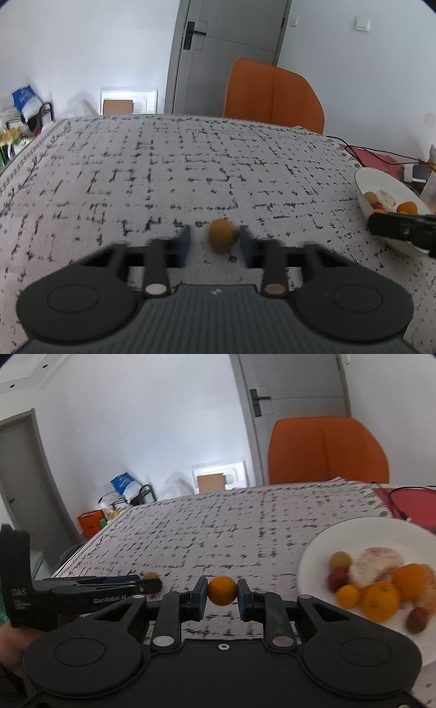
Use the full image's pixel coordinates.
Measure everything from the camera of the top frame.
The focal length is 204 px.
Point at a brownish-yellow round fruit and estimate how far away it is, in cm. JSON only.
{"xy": [222, 235], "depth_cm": 15.3}
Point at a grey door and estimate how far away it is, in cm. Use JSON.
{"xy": [228, 55], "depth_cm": 137.1}
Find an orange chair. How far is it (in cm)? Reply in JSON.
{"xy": [274, 95], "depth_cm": 72.6}
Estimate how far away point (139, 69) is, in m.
1.280
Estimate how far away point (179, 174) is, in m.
0.233
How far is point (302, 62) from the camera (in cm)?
119.1
